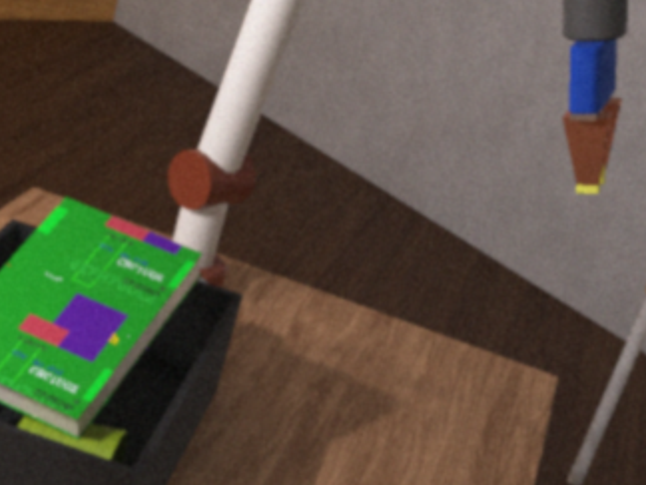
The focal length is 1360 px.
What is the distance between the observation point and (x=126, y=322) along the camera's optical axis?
1211 mm

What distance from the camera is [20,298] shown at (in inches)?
47.94

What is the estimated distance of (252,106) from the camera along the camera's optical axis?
1.554 metres

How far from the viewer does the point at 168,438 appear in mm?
1164

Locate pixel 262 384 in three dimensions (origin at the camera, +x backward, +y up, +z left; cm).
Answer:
(-149.7, -15.6, 6.7)

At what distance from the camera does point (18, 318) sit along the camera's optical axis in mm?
1201

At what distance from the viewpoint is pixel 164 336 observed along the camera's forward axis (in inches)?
56.33

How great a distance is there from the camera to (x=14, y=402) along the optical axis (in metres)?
1.162

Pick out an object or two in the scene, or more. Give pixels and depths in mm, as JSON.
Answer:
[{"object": "book", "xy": [68, 316], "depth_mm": 1209}]

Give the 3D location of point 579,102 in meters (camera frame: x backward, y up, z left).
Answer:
(-1.233, 0.122, -0.223)

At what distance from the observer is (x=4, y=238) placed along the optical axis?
138.9 centimetres
